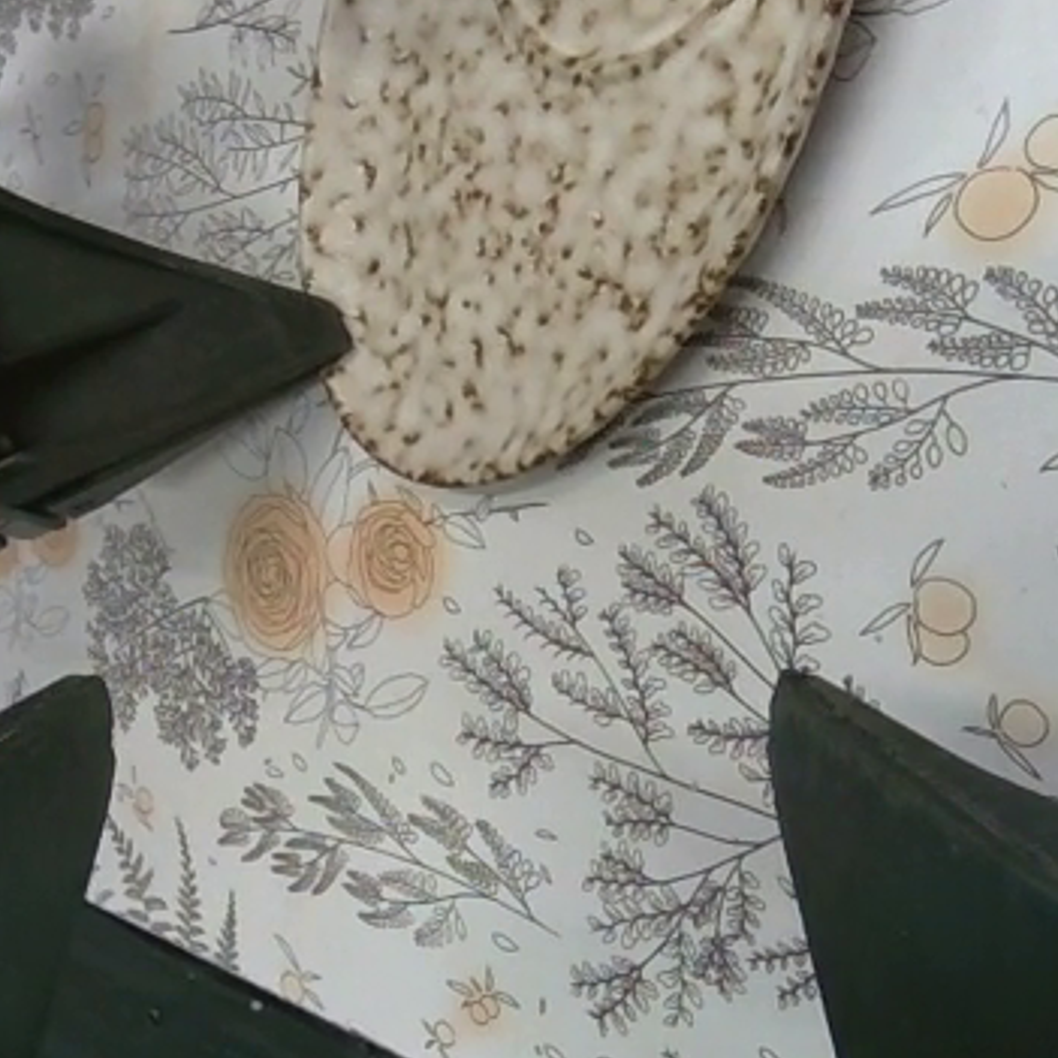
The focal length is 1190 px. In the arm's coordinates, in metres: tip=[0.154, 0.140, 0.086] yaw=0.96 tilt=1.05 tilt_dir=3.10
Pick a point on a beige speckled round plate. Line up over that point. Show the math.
Beige speckled round plate: at (580, 37)
Where the gripper would land: (746, 643)
Offset right in the picture: about -0.029 m
Offset up in the picture: about 0.108 m
Picture right, in the arm's axes = (cos(yaw), sin(yaw)) = (cos(0.96), sin(0.96)) = (0.574, 0.819)
Picture up, in the arm's axes = (-sin(yaw), cos(yaw)) = (-0.819, 0.574)
Move = offset right * picture right + offset up * picture up = -0.029 * (0.574, 0.819) + 0.108 * (-0.819, 0.574) = (-0.105, 0.038) m
Goal = tip + move = (0.154, 0.140) + (-0.105, 0.038) = (0.049, 0.178) m
Length of the move = sqrt((-0.105)^2 + 0.038^2) = 0.112 m
Lined up already (within 0.02 m)? 0.112 >= 0.02, so no
